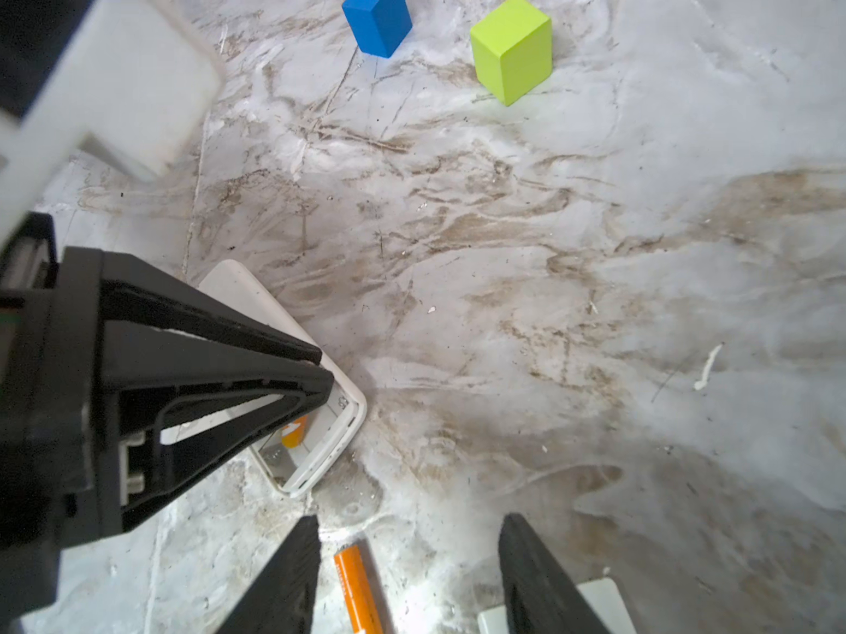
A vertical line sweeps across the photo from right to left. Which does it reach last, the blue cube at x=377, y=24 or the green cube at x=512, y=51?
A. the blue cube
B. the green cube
A
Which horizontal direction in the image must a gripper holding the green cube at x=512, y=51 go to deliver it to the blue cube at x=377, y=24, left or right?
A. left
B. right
A
